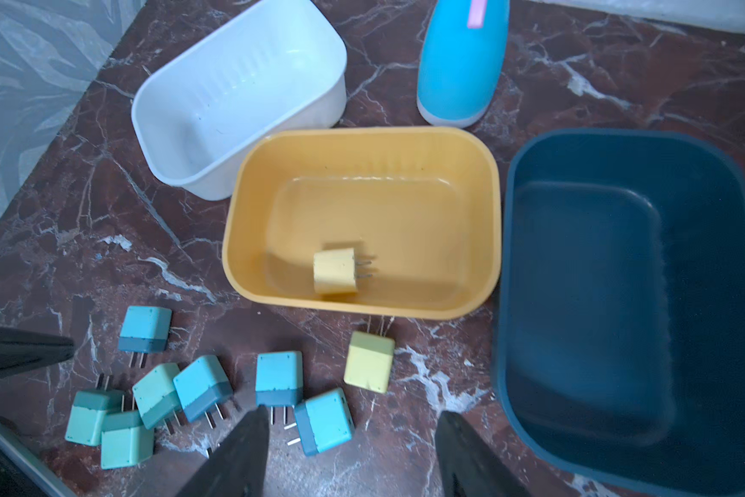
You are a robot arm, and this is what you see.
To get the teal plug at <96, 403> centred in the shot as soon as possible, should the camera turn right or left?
left
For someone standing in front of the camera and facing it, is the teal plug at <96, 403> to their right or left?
right
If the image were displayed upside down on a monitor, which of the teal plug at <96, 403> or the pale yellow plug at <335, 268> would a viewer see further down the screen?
the pale yellow plug
